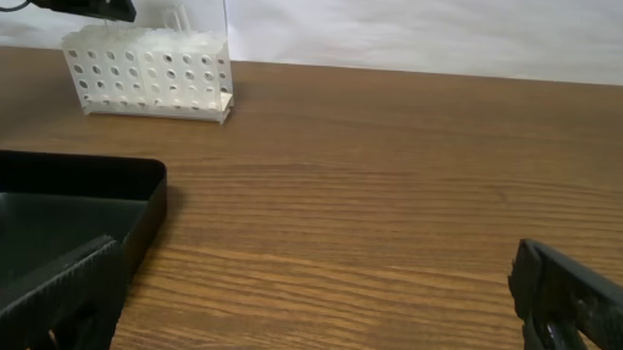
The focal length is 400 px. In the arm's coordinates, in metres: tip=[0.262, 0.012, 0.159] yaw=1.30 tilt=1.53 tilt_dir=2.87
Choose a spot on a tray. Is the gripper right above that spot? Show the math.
Tray: pixel (39, 216)
Where the gripper would land: below the image
Offset right in the image ~ -0.241 m
Offset up in the image ~ 0.185 m
Image right, in the arm's axes = (cos(yaw), sin(yaw)) = (cos(1.30), sin(1.30)) = (0.267, 0.964)
Image up, in the arm's axes = (-sin(yaw), cos(yaw)) = (-0.964, 0.267)
Move = offset right * image right + offset up * image up = -0.241 * (0.267, 0.964) + 0.185 * (-0.964, 0.267) = (-0.243, -0.183) m
Goal = tip + move = (0.262, 0.012) + (-0.243, -0.183) = (0.019, -0.171) m
Length of the move = sqrt((-0.243)**2 + (-0.183)**2) = 0.304 m
Lined up (within 0.02 m)? 0.304 >= 0.02, so no
